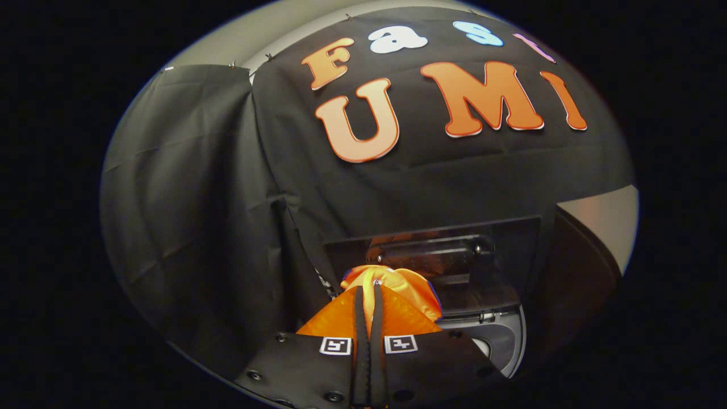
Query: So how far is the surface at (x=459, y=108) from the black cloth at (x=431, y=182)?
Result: 31.2 centimetres
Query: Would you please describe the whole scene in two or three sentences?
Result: The round, wide-angle view has black cloth hung across the background, with colourful letters reading "Fast UMI" near the top. At the bottom, a gripper with two orange fingers and black-and-white square markers is at some bright orange fabric. Behind it is a dark, shiny object with an opening, and part of a pale surface shows at the right.
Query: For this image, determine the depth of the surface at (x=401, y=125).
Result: 56.5 centimetres
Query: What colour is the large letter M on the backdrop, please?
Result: The large letter M is orange.
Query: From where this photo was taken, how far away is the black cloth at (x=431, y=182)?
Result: 60.4 centimetres
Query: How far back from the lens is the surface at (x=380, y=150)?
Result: 63.3 centimetres
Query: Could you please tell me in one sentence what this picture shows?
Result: A fisheye view shows a gripper with orange fingers at a piece of orange fabric, in front of a black cloth backdrop with large letters on it.
